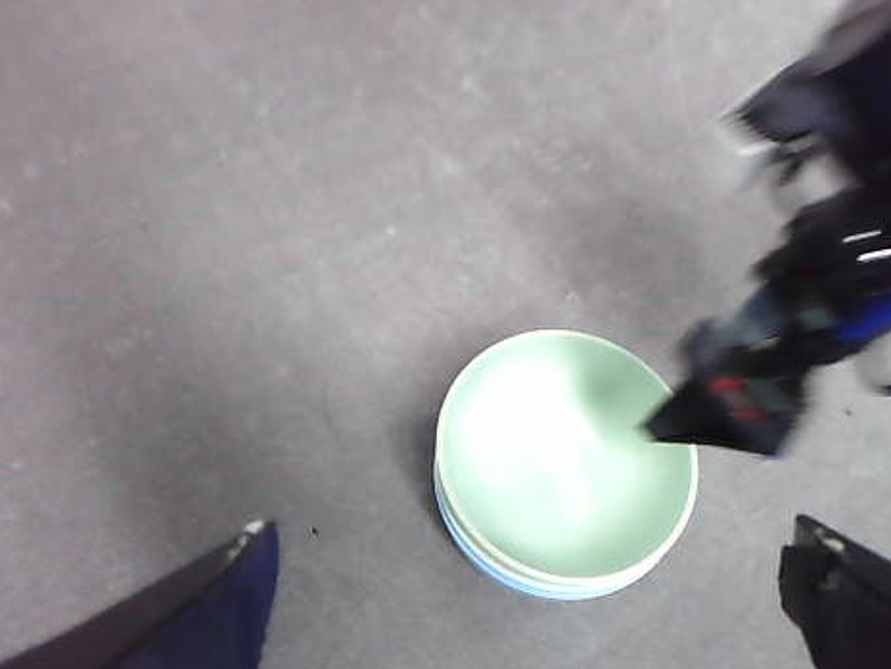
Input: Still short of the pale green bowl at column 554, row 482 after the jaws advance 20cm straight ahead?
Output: Yes.
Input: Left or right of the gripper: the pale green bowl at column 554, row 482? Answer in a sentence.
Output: To line up with the pale green bowl at column 554, row 482, the gripper must shift right.
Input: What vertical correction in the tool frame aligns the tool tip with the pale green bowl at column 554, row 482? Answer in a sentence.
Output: The TCP, moving up or down in the end effector's frame to center on the pale green bowl at column 554, row 482, needs to go 17.3cm down.
